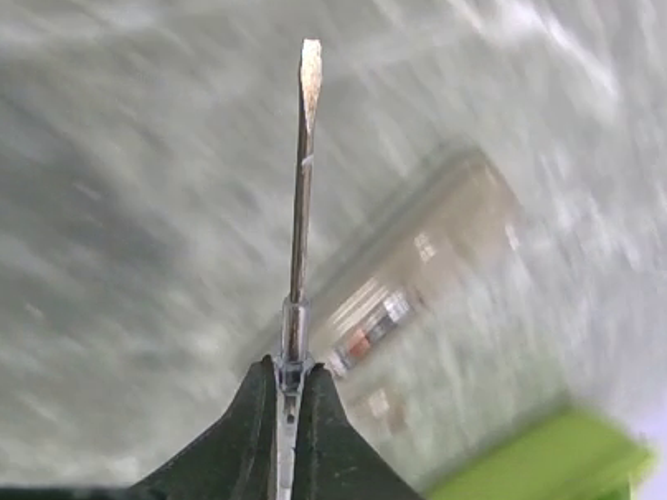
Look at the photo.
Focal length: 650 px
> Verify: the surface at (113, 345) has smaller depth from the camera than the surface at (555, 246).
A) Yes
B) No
A) Yes
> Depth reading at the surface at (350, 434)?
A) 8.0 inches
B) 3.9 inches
B) 3.9 inches
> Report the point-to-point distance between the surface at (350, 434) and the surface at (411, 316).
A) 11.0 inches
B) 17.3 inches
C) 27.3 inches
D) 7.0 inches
D) 7.0 inches
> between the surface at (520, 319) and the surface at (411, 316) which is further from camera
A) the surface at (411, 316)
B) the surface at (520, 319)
B) the surface at (520, 319)
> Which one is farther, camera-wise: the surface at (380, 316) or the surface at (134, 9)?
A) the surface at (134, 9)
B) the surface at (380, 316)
B) the surface at (380, 316)
